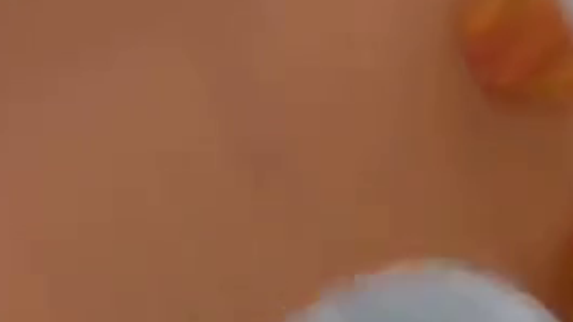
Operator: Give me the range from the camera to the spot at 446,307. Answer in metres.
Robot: 0.074
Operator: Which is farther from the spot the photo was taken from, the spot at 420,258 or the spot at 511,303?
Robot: spot at 420,258
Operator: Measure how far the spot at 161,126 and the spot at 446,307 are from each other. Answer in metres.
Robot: 0.086
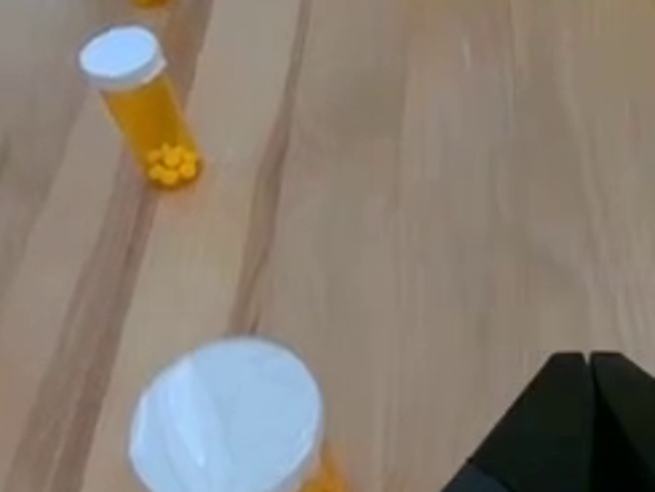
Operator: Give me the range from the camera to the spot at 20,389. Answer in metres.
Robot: 0.313
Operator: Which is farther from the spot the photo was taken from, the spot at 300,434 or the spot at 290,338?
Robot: spot at 290,338
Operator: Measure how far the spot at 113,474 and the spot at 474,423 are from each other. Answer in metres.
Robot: 0.113
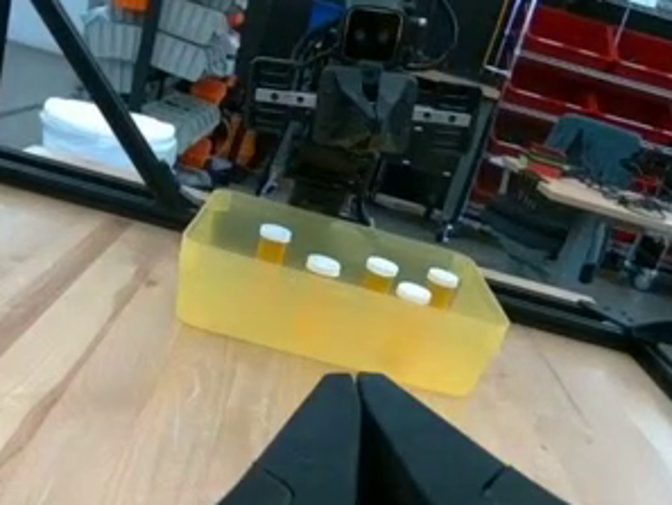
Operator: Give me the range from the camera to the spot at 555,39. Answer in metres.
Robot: 3.759
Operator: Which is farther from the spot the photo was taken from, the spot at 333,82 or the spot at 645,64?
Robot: spot at 645,64
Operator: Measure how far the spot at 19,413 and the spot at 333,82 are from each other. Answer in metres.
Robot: 0.325
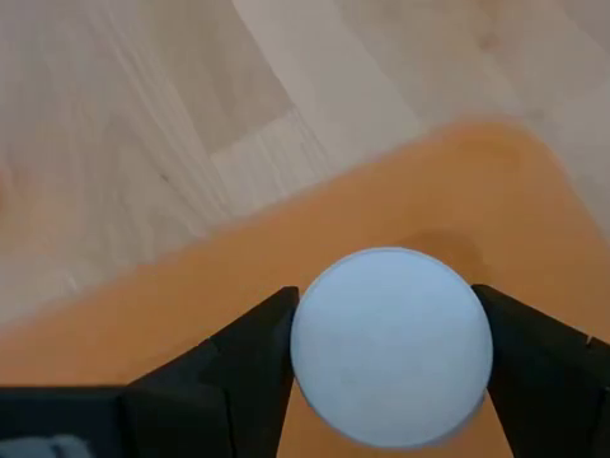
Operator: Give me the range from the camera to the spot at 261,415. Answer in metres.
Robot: 0.075
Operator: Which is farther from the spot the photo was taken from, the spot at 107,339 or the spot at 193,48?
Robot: spot at 193,48
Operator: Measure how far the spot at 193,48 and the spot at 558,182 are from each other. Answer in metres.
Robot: 0.189
